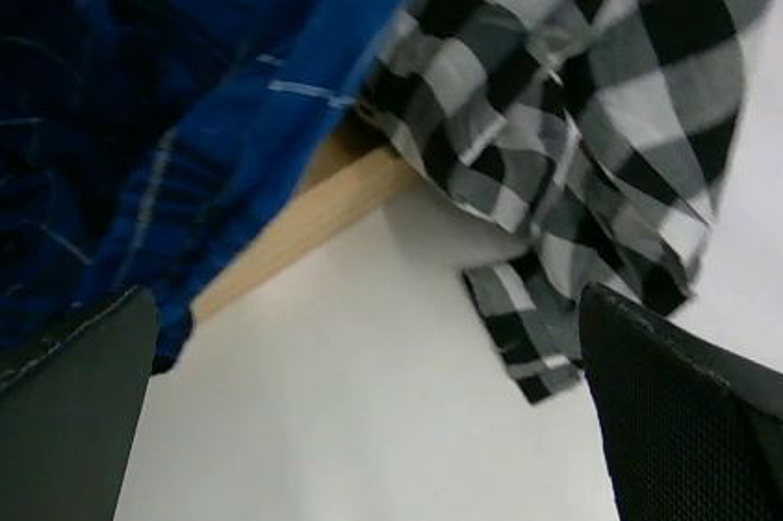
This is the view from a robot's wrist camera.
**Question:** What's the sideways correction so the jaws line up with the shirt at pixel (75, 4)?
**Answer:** My estimate is 14.2 centimetres left.

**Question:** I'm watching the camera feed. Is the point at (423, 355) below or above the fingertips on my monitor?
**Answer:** The point at (423, 355) appears below the fingertips in the frame.

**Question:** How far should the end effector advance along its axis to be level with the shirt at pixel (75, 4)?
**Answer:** Something like 22.5 centimetres.

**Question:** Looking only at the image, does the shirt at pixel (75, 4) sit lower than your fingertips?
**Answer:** No.

